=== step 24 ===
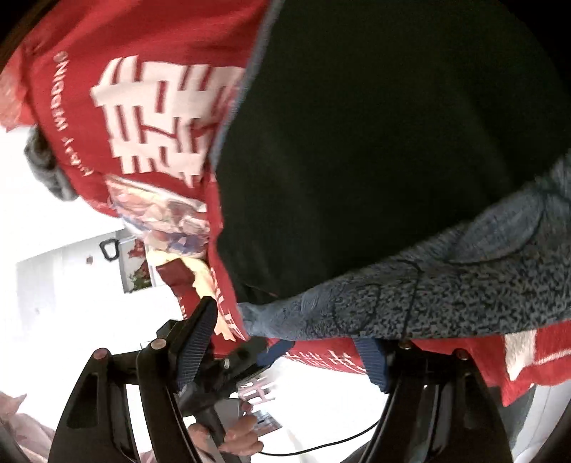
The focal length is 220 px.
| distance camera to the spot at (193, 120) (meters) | 0.37 |
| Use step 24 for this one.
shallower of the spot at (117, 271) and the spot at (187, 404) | spot at (187, 404) |
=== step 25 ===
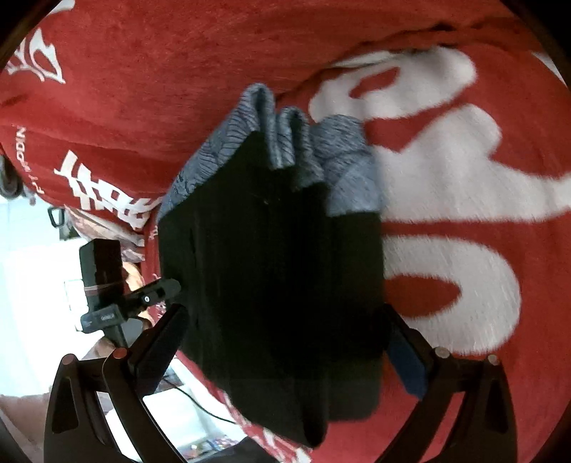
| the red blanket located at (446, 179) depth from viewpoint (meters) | 0.08 |
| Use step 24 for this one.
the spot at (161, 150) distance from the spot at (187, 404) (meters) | 0.50 |
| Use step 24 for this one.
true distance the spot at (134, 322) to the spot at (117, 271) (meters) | 0.71 |
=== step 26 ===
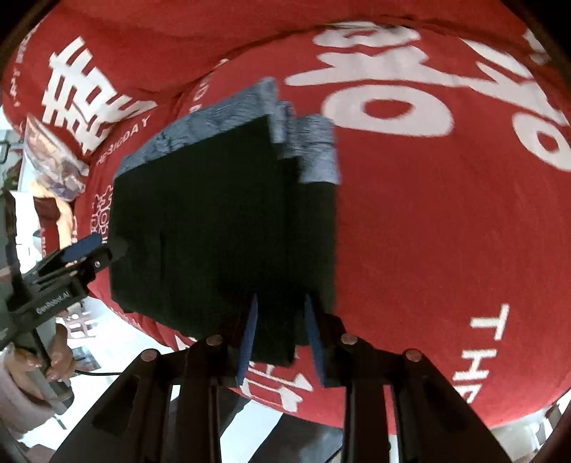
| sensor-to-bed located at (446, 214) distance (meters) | 0.13 |
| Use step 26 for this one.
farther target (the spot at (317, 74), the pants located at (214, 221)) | spot at (317, 74) |
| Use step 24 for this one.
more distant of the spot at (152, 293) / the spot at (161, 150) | spot at (152, 293) |
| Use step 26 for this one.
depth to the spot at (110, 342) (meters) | 1.57 |
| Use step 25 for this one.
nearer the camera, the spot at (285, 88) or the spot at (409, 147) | spot at (409, 147) |
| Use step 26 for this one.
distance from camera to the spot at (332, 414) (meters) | 0.18 |
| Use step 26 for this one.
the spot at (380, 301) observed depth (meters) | 0.15 |
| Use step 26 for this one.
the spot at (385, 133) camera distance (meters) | 0.15 |
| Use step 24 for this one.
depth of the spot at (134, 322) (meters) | 2.19 |
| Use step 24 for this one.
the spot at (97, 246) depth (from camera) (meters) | 2.32 |
